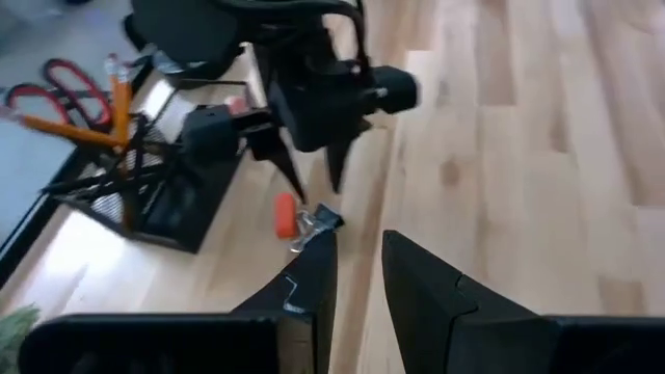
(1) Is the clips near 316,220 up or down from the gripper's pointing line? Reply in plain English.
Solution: In the gripper frame, pointing straight at the clips near 316,220 requires the gripper to move down.
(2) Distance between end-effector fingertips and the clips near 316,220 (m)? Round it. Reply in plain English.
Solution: Right now, the clips near 316,220 is 0.22 meters from the gripper tips.
